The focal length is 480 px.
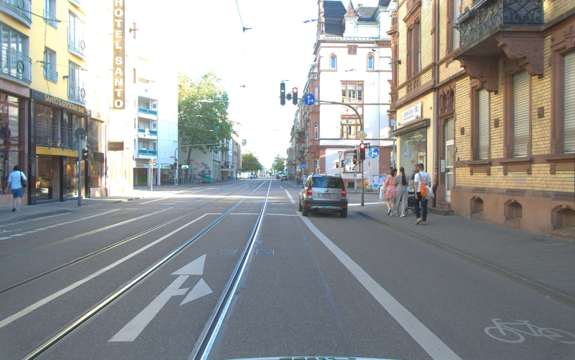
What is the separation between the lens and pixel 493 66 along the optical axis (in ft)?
44.5

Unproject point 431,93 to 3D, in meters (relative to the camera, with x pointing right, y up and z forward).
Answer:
(5.43, 3.11, 18.81)

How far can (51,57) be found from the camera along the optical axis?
83.6 ft

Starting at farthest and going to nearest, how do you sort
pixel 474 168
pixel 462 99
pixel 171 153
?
pixel 171 153, pixel 462 99, pixel 474 168

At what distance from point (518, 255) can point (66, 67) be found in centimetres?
2564

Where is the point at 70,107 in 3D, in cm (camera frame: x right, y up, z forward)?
(-1251, 374, 2725)

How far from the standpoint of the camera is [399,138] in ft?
76.5

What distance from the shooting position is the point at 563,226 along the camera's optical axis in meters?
10.8

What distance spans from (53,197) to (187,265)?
21074 millimetres

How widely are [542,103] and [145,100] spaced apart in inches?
2598

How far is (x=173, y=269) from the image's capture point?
742 centimetres

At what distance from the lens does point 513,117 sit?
13.1 meters

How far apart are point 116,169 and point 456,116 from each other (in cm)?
2760

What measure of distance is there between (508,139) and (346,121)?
4562cm

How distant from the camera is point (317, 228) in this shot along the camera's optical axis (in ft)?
47.6

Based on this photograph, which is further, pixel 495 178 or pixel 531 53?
pixel 495 178

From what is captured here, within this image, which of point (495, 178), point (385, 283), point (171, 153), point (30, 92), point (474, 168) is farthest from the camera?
point (171, 153)

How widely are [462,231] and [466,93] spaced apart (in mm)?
5191

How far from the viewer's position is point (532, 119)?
11.9 meters

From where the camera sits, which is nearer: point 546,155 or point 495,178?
point 546,155

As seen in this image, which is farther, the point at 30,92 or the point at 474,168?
the point at 30,92

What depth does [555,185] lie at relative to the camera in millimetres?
10816

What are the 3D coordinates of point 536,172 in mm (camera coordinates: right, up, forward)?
(5889, 92, 11668)
